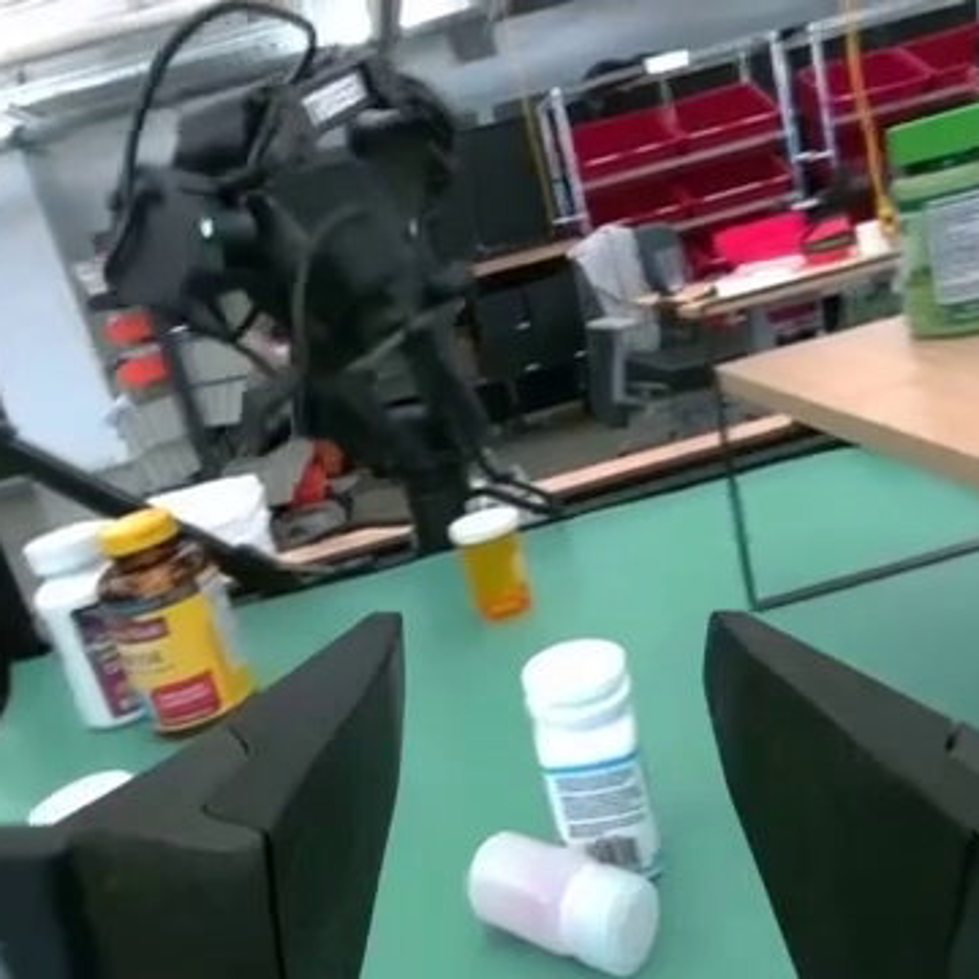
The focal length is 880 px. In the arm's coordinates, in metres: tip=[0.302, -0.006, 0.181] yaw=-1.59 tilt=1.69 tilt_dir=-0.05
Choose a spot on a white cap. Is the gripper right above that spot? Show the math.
White cap: at (613, 896)
Where the gripper would land: below the picture
Offset right in the picture: about -0.005 m
Offset up in the picture: about 0.150 m
Picture right, in the arm's axes = (cos(yaw), sin(yaw)) = (cos(-1.59), sin(-1.59)) = (-0.019, -1.000)
Picture up, in the arm's axes = (-sin(yaw), cos(yaw)) = (1.000, -0.019)
Move = offset right * picture right + offset up * picture up = -0.005 * (-0.019, -1.000) + 0.150 * (1.000, -0.019) = (0.150, 0.002) m
Target = tip + move = (0.302, -0.006) + (0.150, 0.002) = (0.452, -0.004) m
Length of the move = sqrt(0.150^2 + 0.002^2) = 0.150 m
Lined up (within 0.02 m)? 0.150 >= 0.02, so no
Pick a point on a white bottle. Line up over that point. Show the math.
White bottle: at (577, 675)
Where the gripper would land: below the picture
Offset right in the picture: about 0.002 m
Offset up in the picture: about 0.195 m
Picture right, in the arm's axes = (cos(yaw), sin(yaw)) = (cos(-1.59), sin(-1.59)) = (-0.019, -1.000)
Picture up, in the arm's axes = (-sin(yaw), cos(yaw)) = (1.000, -0.019)
Move = offset right * picture right + offset up * picture up = 0.002 * (-0.019, -1.000) + 0.195 * (1.000, -0.019) = (0.195, -0.006) m
Target = tip + move = (0.302, -0.006) + (0.195, -0.006) = (0.497, -0.012) m
Length of the move = sqrt(0.195^2 + (-0.006)^2) = 0.195 m
Already lined up (within 0.02 m)? 0.195 >= 0.02, so no
